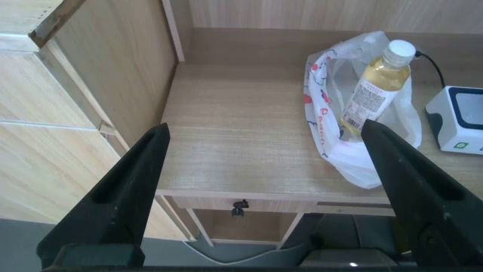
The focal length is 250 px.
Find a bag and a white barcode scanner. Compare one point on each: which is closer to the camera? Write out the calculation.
Bag: at (336, 66), depth ≈ 55.6 cm
White barcode scanner: at (455, 106), depth ≈ 43.5 cm
Comparison: 43.5 < 55.6
Closer to the camera: white barcode scanner
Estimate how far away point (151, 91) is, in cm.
48.6
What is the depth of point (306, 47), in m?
0.621
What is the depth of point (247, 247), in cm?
101.9
